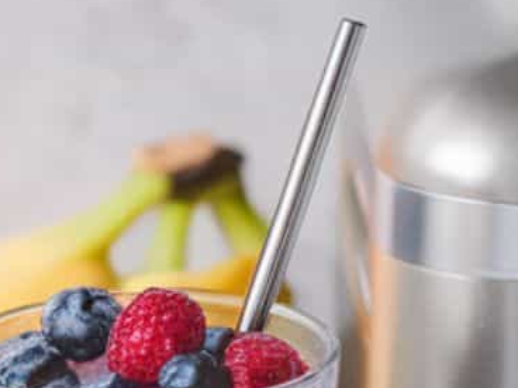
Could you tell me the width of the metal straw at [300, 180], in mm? I'd put it at 6 millimeters.
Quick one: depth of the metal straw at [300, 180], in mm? That's 946 millimeters.
